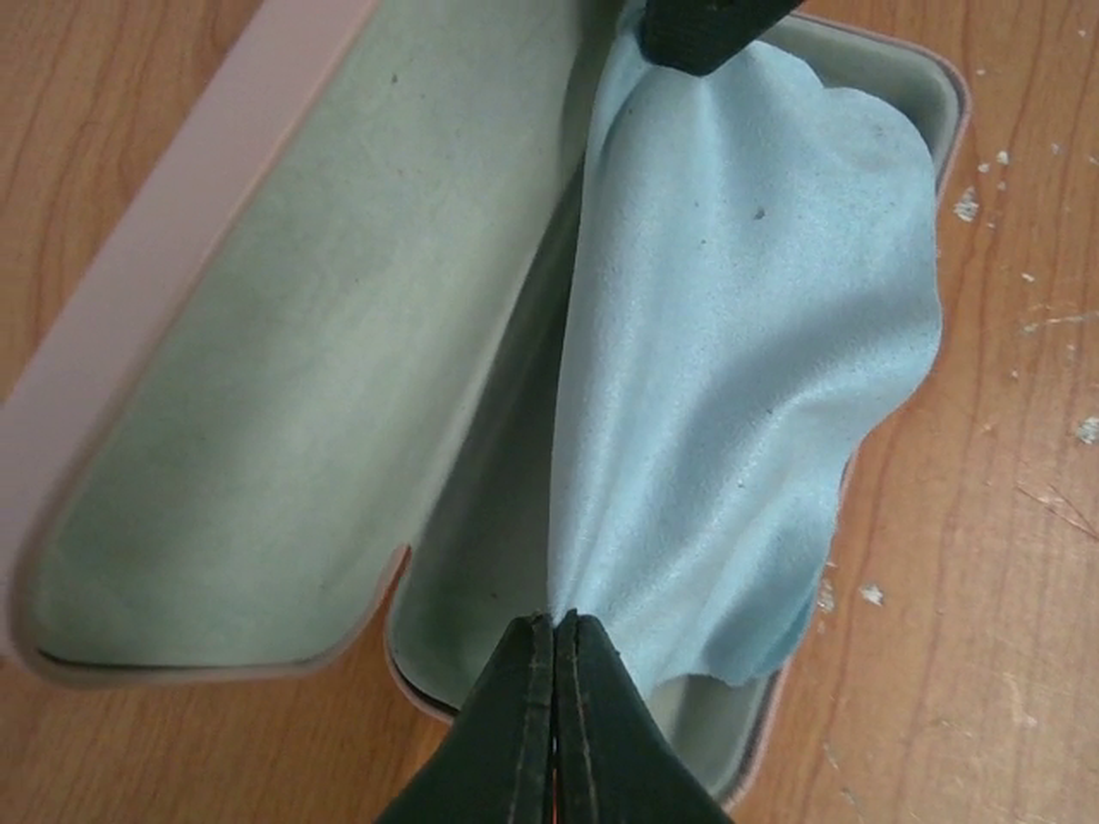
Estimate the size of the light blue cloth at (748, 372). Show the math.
Real size ~ 12.5 cm
Edge pixels: (712, 675), (786, 56)
Apparent size = sqrt((786 - 712)**2 + (675 - 56)**2) = 623 px
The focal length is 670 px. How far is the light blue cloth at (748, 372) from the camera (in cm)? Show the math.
Depth = focal length * real size / apparent size = 670 * 12.5 / 623 = 13.4 cm
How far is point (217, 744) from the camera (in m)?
0.129
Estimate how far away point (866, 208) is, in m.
0.134
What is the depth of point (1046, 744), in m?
0.125
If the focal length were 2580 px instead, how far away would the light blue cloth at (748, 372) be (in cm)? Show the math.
Depth = focal length * real size / apparent size = 2580 * 12.5 / 623 = 51.8 cm
